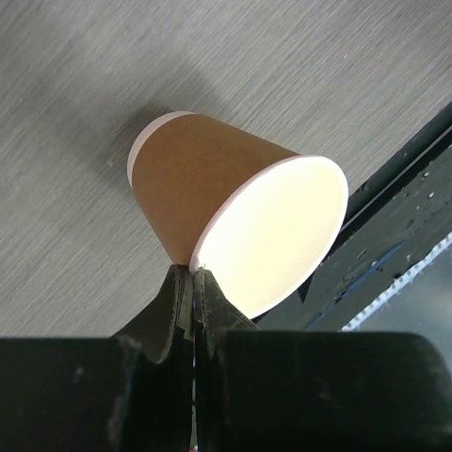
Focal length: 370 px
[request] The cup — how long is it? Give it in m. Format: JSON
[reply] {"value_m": 0.115}
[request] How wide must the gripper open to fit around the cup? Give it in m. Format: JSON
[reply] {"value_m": 0.060}
